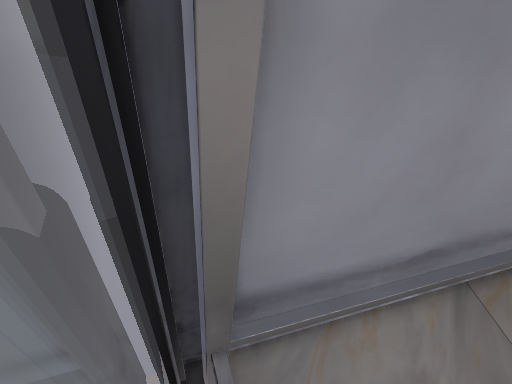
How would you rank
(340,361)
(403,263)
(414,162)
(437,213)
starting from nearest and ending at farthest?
(414,162)
(437,213)
(403,263)
(340,361)

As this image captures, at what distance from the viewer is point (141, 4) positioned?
0.200 meters

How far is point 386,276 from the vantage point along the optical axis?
0.634 metres

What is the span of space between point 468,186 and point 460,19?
266 millimetres

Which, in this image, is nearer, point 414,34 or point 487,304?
point 414,34

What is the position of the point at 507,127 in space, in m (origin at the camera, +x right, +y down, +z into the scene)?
(0.271, -0.070, 0.402)

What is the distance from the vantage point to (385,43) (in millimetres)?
269

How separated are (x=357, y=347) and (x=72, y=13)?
0.717m

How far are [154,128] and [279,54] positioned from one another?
0.100 m

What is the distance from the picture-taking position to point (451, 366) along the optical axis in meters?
0.690

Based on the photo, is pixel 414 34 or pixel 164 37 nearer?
pixel 164 37

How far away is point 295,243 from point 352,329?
36.5cm

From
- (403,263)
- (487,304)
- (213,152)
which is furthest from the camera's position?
(487,304)

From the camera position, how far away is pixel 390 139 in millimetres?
355

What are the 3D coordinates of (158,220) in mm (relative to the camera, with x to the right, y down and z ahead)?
(-88, 26, 339)

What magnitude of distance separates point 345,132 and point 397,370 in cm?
54.3

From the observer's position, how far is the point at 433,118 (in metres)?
0.351

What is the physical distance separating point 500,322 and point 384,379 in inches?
11.46

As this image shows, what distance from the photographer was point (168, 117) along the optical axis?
10.19 inches

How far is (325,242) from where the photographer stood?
472mm

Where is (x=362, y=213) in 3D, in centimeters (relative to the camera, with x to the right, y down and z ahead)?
(12.7, 2.6, 44.5)

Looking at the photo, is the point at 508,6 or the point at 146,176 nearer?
the point at 146,176

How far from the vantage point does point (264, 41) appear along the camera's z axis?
9.38 inches
